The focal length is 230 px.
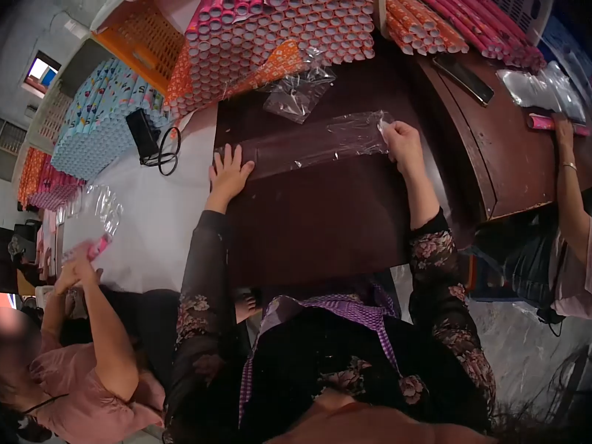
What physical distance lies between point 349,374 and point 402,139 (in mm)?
355

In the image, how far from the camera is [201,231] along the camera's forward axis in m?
0.423

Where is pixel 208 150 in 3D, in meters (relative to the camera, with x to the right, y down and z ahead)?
(-0.241, -0.199, 0.577)

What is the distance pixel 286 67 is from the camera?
47.8cm

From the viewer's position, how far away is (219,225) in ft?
1.480

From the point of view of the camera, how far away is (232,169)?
505mm

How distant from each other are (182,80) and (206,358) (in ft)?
2.349

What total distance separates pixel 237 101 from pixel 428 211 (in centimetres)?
58.8

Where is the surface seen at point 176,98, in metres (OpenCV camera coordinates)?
(-0.351, -0.367, 0.532)

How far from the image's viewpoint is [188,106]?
58.1 centimetres

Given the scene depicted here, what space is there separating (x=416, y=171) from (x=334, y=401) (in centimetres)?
35.1

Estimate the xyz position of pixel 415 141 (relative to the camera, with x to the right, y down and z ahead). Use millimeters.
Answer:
(210, -140, 339)

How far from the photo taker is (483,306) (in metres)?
0.882

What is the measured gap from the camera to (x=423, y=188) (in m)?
0.339

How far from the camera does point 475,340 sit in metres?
0.190

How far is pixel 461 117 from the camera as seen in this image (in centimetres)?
33.2
